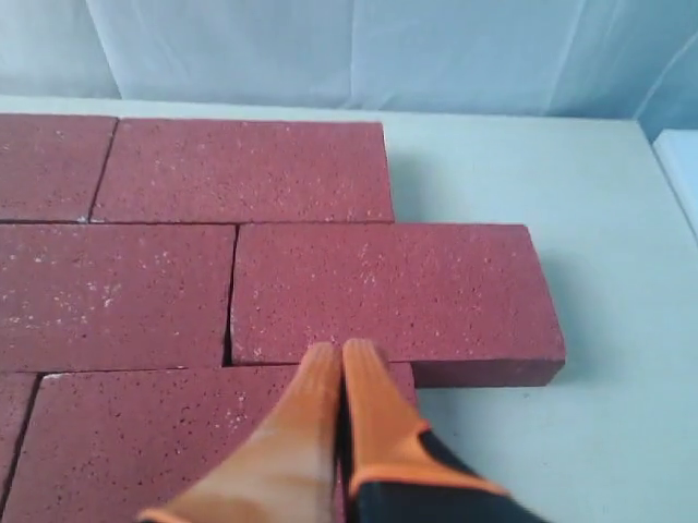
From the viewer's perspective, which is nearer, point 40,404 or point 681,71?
point 40,404

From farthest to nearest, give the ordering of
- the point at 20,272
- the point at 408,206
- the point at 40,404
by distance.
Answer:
1. the point at 408,206
2. the point at 20,272
3. the point at 40,404

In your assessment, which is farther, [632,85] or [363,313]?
[632,85]

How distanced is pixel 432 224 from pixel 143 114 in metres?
0.336

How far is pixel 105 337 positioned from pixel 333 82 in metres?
0.340

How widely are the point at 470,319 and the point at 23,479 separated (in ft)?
0.979

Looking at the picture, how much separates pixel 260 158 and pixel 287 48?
134 millimetres

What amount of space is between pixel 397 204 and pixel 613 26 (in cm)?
26.4

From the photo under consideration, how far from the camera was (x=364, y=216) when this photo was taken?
0.443m

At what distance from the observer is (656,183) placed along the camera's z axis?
55.2cm

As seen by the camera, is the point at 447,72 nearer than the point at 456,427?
No

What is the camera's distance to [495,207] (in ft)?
1.714

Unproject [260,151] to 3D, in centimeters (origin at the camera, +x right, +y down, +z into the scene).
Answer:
(-7.8, -7.6, 47.8)

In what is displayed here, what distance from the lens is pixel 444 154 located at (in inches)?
22.03

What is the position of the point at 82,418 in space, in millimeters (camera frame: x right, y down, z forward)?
(-162, 111, 332)

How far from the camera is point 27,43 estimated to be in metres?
0.533

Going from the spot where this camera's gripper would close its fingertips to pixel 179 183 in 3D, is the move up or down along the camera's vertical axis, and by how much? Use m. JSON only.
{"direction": "up", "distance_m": 0.077}

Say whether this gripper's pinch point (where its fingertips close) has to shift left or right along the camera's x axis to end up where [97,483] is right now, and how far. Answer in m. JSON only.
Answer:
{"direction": "left", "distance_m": 0.143}

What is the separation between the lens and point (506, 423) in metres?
0.404

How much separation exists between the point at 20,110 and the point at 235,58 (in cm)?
23.6

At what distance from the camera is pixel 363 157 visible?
1.579 feet

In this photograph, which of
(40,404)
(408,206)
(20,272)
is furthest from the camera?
(408,206)

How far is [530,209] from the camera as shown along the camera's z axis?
0.523m

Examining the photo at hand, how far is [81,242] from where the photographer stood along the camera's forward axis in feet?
1.342

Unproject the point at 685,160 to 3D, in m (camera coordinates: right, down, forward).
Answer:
(0.348, -0.079, 0.560)

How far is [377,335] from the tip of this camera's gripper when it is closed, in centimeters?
26.4

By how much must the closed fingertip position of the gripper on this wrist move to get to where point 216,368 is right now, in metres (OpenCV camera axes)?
(-0.086, 0.055, 0.237)
